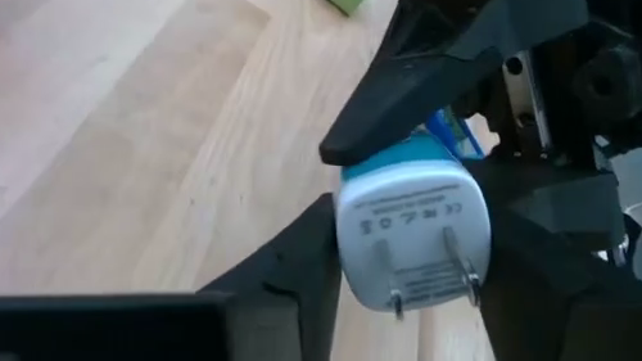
- need width of the teal-and-white plug adapter
Options: 2.4 inches | 1.2 inches
- 1.2 inches
- How much distance separates the camera from the teal-and-white plug adapter?
Options: 6.4 inches | 4.5 inches | 3.2 inches
- 3.2 inches
- camera to the prongs distance pls
Options: 3.2 inches | 1.7 inches
- 3.2 inches
